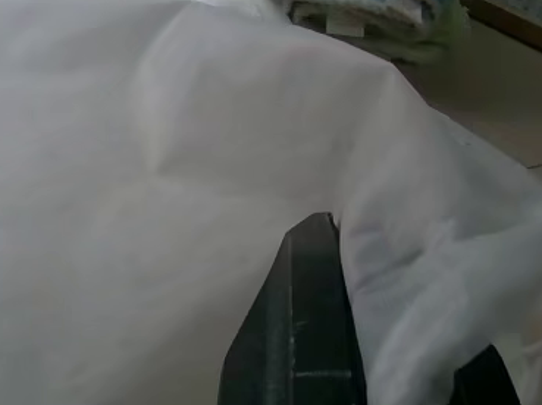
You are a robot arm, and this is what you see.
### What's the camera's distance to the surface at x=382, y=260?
2.9 in

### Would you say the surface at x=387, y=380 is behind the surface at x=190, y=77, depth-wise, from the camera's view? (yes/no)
no

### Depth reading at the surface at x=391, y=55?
15.0 in

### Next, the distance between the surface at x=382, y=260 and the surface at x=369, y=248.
0.1 in

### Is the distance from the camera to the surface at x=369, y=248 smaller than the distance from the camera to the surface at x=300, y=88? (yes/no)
yes

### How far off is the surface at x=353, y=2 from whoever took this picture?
13.3 in

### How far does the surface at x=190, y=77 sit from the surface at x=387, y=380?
3.3 in

